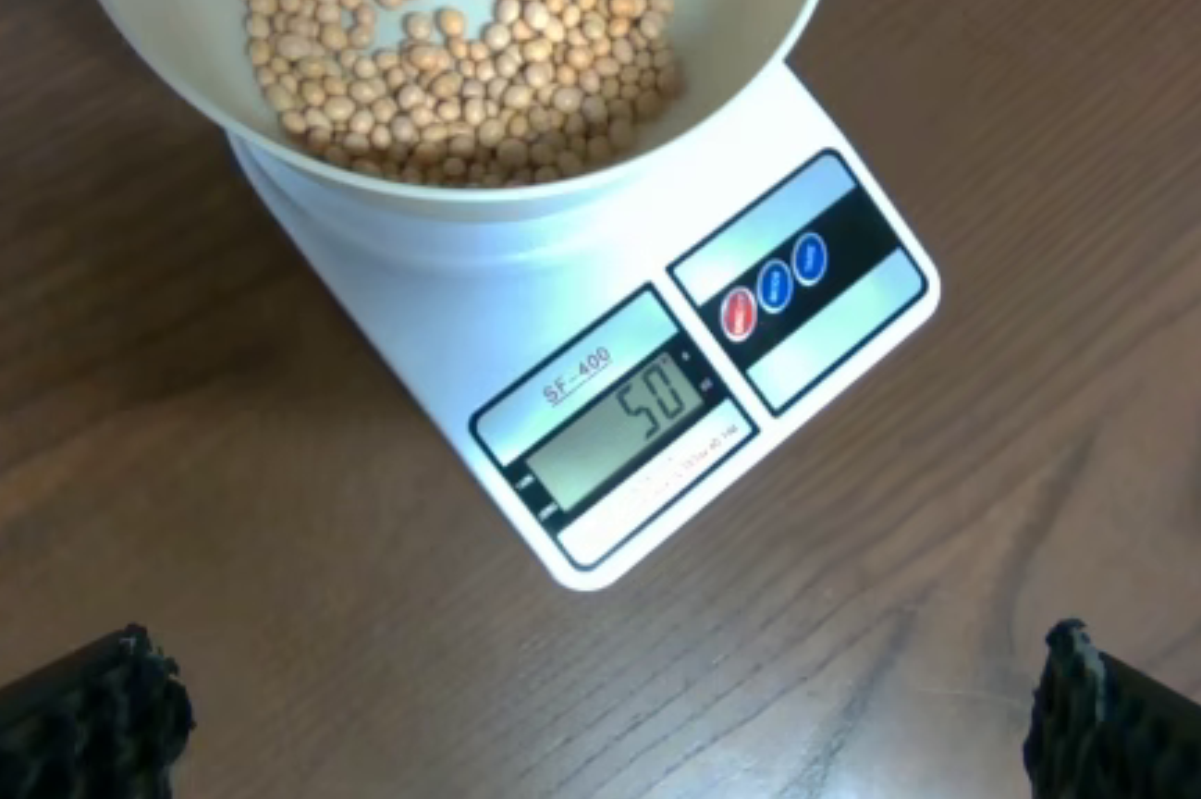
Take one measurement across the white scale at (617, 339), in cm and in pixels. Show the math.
Physical size ≈ 15.2 cm
Edge pixels: (400, 379), (795, 75)
Size in the image = √((795 - 400)² + (379 - 75)²) = 498 px
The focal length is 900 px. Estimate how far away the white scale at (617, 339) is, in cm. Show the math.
Distance = focal length · physical size / size in the image = 900 · 15.2 / 498 = 27.5 cm
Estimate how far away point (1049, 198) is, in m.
0.310
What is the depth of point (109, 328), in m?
0.261
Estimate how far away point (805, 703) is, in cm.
27.0
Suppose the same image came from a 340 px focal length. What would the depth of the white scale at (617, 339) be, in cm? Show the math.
Distance = focal length · physical size / size in the image = 340 · 15.2 / 498 = 10.4 cm
